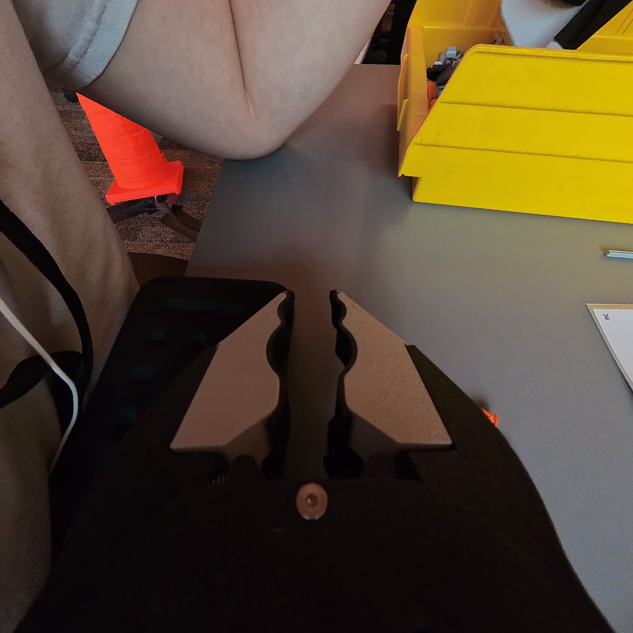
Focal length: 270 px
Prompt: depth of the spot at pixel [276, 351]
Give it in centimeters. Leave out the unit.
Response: 10.1

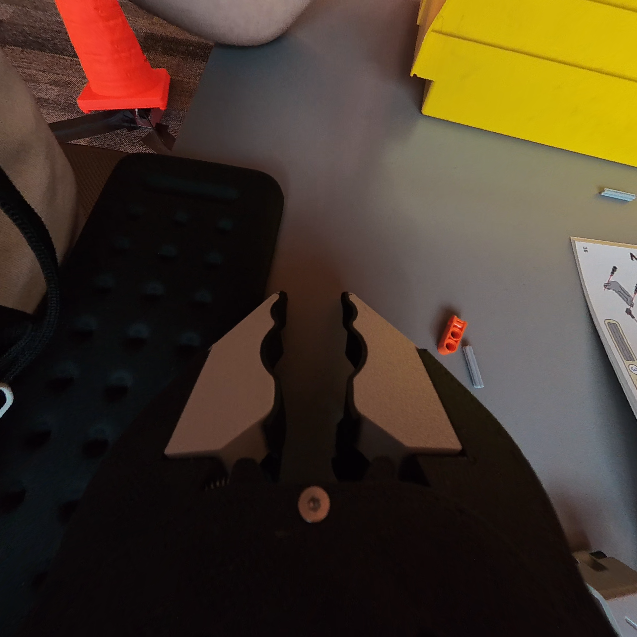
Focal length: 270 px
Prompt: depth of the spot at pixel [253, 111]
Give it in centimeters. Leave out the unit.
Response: 19.7

